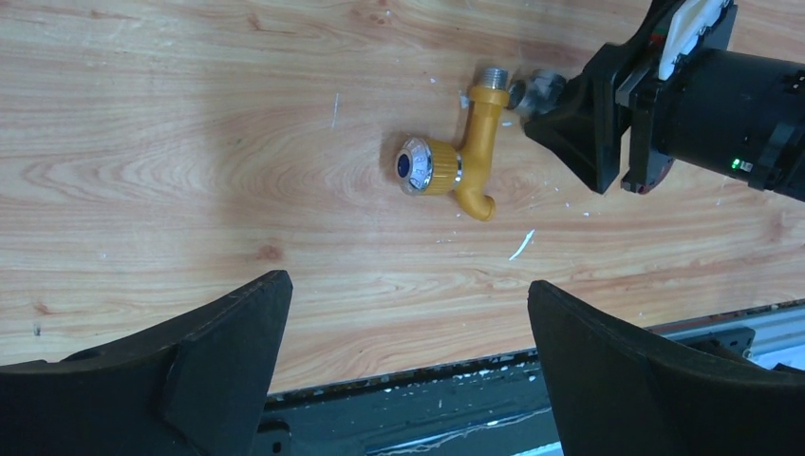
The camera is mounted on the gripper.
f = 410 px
Align with the yellow faucet: left or right? Answer in JSON.
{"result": "right"}
What forward distance along the approach axis separates the fingertips from the yellow faucet (cm)? Roughly is fine. Answer in JSON.
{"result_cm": 12}
